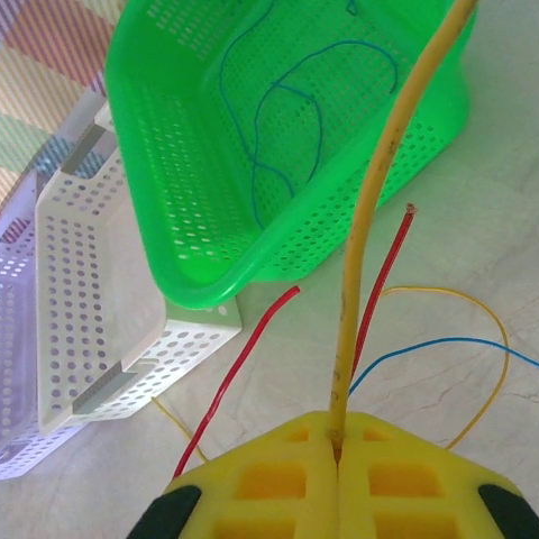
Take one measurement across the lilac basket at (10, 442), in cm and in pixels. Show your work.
Actual span ≈ 37.8 cm
Edges: (28, 176), (28, 471)
Span in the image = 471 − 176 = 295 px
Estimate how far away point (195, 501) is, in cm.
6.1
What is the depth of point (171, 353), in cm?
35.4
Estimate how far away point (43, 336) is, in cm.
44.5
